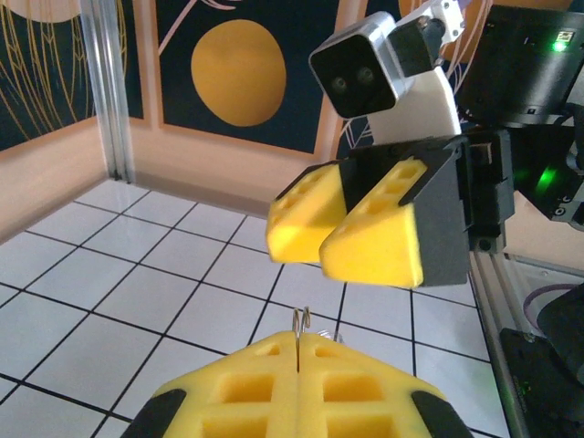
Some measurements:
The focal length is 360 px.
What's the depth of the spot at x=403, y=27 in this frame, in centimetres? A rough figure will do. 16 cm.
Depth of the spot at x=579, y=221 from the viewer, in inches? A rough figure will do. 9 in.
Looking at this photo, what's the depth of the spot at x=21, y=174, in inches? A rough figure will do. 22 in.
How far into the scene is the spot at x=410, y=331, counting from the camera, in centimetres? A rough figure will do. 49 cm.
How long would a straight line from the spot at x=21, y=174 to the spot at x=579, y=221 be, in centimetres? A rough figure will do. 71 cm.
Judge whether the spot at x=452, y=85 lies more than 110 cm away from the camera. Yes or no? No.
